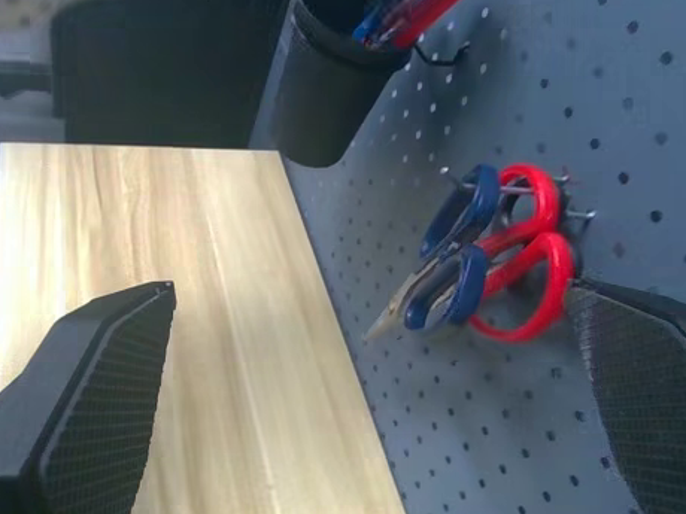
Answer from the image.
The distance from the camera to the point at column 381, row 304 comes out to 18.6 in.
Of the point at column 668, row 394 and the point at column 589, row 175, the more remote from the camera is the point at column 589, row 175.
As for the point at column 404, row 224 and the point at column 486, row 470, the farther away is the point at column 404, row 224.
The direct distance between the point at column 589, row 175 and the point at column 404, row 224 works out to 6.7 in.
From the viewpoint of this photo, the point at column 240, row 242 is 22.4 in away.
